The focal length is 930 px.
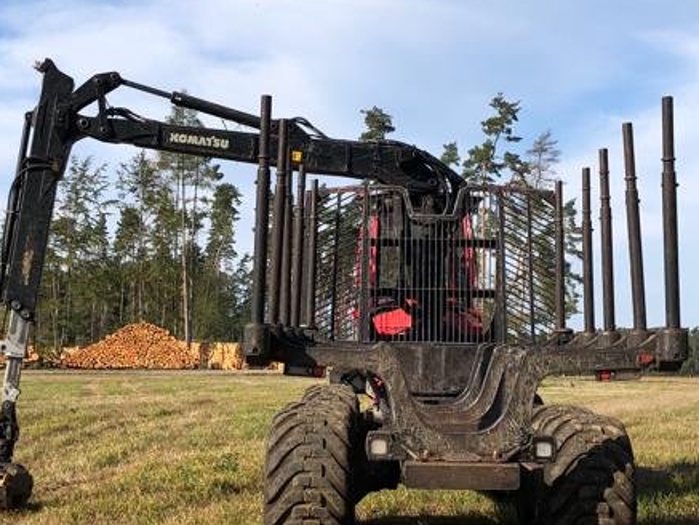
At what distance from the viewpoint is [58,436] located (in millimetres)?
13671

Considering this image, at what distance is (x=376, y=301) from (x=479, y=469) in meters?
2.66

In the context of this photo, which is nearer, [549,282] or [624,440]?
[624,440]

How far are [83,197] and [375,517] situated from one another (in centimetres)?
5536

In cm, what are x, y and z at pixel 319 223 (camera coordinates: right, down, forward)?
(-26, -33, 793)

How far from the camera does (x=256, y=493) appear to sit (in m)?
8.72

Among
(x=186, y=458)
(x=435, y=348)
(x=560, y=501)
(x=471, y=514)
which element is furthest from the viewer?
(x=186, y=458)

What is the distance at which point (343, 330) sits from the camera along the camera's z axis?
8066 mm

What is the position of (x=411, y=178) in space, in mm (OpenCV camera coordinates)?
(633, -842, 9373)

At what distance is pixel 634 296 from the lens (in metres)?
6.49

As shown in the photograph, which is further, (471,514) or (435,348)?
(471,514)

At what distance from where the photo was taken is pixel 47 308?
63.3 metres

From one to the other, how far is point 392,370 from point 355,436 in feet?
1.82

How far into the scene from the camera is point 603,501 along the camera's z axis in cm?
554

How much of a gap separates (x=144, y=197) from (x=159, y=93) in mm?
50746

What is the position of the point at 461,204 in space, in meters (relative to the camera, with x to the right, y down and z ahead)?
(1.01, -0.52, 8.36)

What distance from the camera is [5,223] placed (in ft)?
27.5

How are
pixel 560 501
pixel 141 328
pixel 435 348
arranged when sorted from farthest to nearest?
pixel 141 328, pixel 435 348, pixel 560 501

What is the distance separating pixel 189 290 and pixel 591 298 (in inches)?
2155

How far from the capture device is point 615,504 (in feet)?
18.1

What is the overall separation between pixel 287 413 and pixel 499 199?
264 cm

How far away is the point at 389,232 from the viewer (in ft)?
26.2

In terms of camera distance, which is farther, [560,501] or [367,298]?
[367,298]
